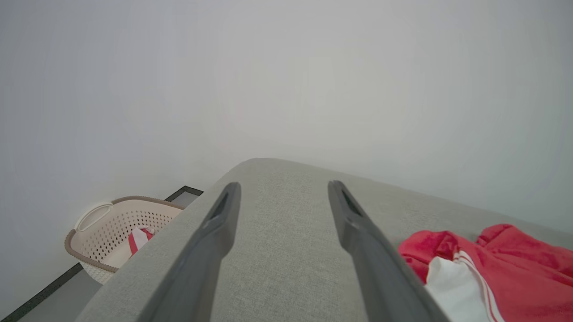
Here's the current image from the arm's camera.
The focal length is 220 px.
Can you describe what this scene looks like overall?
Two dark gripper fingers reach over a plain grey surface with red and white fabric lying at its right side. To the left, beyond the surface, is a cream perforated basket with some red and white cloth inside. A bare, pale wall fills the background.

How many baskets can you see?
There is one basket in view.

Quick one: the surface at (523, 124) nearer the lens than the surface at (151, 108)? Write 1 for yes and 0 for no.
1

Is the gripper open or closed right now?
The gripper is open, with a clear gap between its two fingers.

